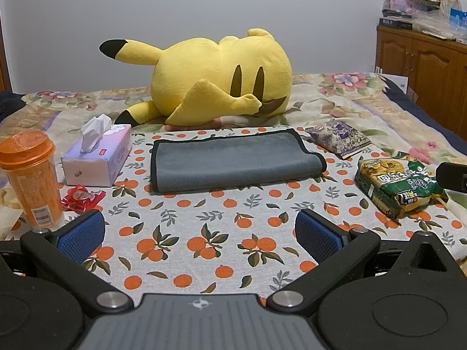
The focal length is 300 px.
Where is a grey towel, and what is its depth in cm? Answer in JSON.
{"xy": [238, 161], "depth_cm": 53.0}
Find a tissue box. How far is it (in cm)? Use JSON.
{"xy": [98, 168], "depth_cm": 47.3}
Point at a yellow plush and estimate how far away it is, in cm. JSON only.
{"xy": [202, 80], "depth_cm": 66.0}
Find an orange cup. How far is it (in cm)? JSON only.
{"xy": [24, 155], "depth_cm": 31.7}
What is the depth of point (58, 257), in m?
0.075
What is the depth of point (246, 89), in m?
0.751
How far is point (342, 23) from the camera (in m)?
1.708
